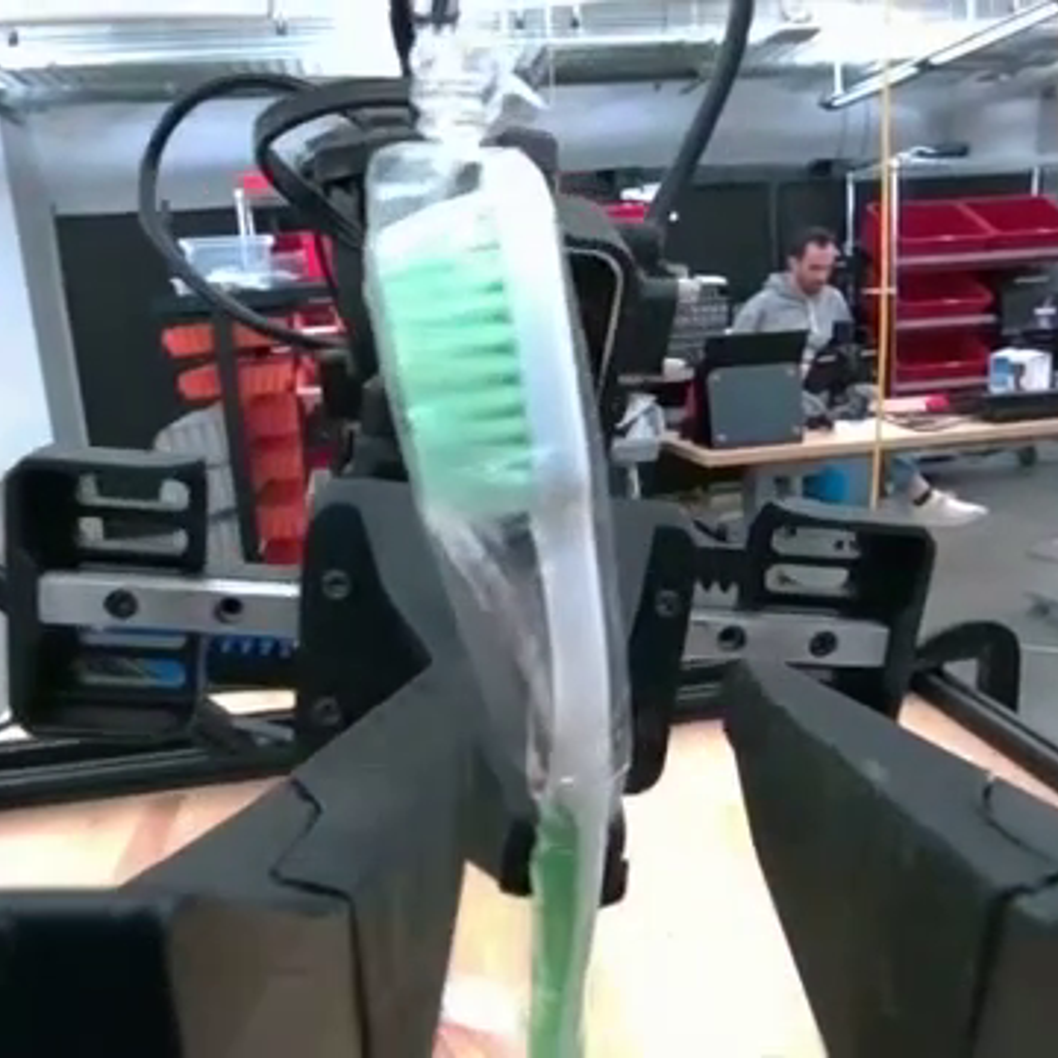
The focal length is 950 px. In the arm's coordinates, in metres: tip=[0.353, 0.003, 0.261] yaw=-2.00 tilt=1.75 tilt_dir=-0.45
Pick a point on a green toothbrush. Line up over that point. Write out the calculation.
Green toothbrush: at (501, 412)
Spot straight below the gripper: (606, 824)
Gap right in the picture ~ -0.008 m
Gap up in the picture ~ -0.013 m (measured parallel to the ground, though from here the point appears above the landing spot)
Picture right, in the arm's axes = (cos(yaw), sin(yaw)) = (cos(-2.00), sin(-2.00)) = (-0.416, -0.909)
Picture up, in the arm's axes = (-sin(yaw), cos(yaw)) = (0.909, -0.416)
Move = gap right * picture right + gap up * picture up = -0.008 * (-0.416, -0.909) + (-0.013) * (0.909, -0.416) = (-0.008, 0.013) m
Target = tip + move = (0.353, 0.003) + (-0.008, 0.013) = (0.345, 0.016) m
Length of the move = sqrt((-0.008)**2 + 0.013**2) = 0.015 m
Lined up to begin with (within 0.02 m)? 0.015 < 0.02, so yes
